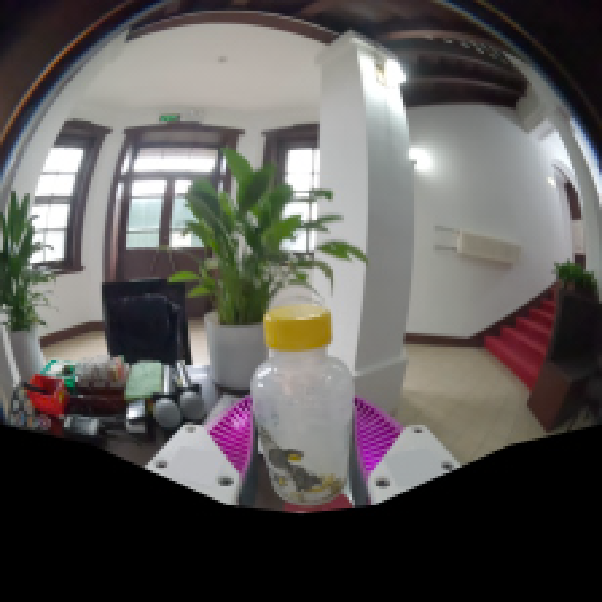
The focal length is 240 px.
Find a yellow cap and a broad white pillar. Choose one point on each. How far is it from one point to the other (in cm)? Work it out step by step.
Yellow cap: pixel (299, 329), depth ≈ 10.0 cm
Broad white pillar: pixel (366, 229), depth ≈ 104.9 cm
Offset across the image ≈ 46.2 cm
Depth offset = 104.9 − 10.0 = 94.9 cm
Straight-line distance = √(offset across the image² + depth offset²) = √(46.2² + 94.9²) = 105.5 cm
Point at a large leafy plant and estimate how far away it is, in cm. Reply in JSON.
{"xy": [256, 237], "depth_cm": 52.1}
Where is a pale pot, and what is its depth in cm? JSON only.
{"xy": [240, 350], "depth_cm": 48.1}
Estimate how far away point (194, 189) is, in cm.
45.0
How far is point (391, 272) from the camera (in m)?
1.176
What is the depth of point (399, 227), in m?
1.149
